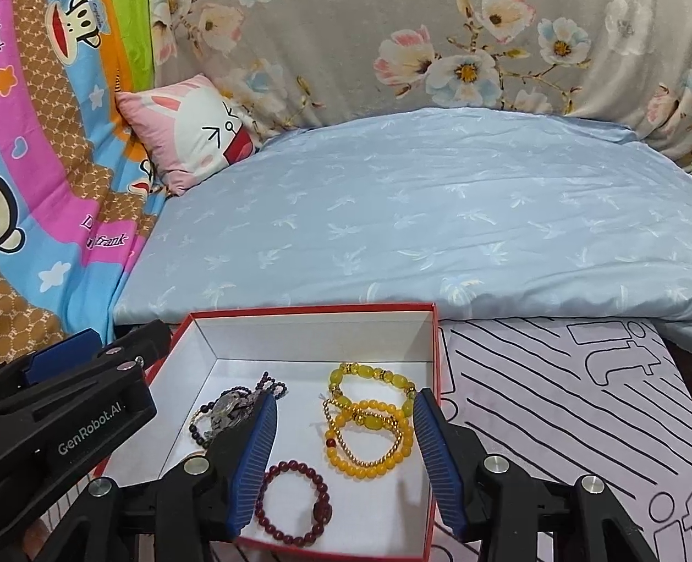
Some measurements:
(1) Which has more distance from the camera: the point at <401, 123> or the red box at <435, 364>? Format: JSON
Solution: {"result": "point at <401, 123>"}
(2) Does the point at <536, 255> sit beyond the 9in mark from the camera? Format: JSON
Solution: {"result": true}
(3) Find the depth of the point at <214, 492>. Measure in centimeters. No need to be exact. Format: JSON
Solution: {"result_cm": 7}
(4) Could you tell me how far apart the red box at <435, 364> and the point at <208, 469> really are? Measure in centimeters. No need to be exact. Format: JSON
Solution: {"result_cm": 16}
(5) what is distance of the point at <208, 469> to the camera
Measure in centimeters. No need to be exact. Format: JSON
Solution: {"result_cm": 7}
